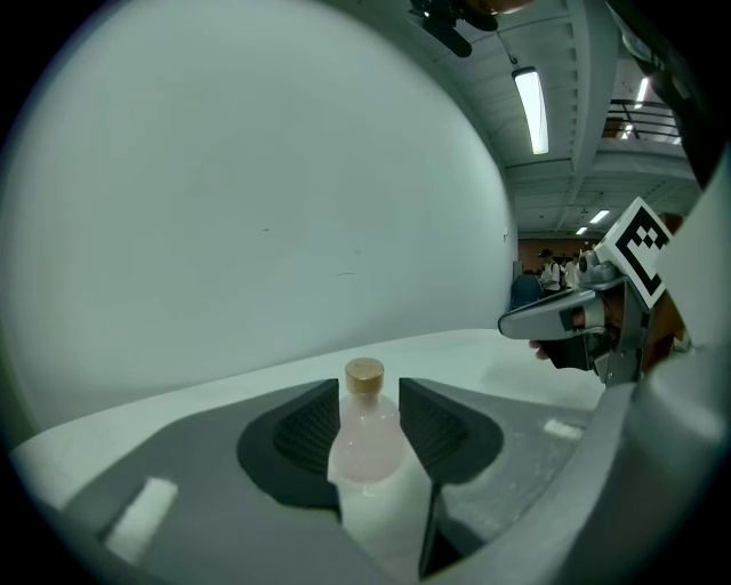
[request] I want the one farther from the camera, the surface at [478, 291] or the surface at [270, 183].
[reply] the surface at [478, 291]
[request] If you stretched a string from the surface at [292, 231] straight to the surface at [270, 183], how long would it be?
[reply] 9 cm
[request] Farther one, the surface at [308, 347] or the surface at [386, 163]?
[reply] the surface at [386, 163]
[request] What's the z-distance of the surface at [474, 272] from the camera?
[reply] 88 cm
